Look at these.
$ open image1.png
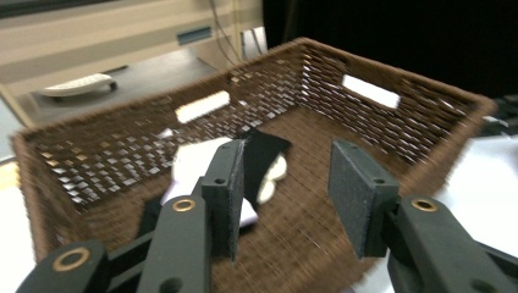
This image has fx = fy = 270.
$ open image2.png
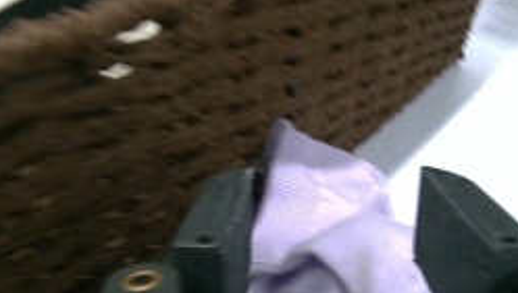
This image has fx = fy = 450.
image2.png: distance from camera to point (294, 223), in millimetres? 161mm
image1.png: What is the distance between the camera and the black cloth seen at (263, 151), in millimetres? 350mm
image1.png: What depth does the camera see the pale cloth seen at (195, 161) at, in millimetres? 335mm
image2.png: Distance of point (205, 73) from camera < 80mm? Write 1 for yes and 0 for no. 0
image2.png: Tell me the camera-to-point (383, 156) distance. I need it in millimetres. 255mm
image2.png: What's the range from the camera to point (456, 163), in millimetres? 254mm
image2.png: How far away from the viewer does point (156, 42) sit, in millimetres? 114mm
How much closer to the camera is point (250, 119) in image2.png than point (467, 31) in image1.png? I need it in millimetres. 873mm
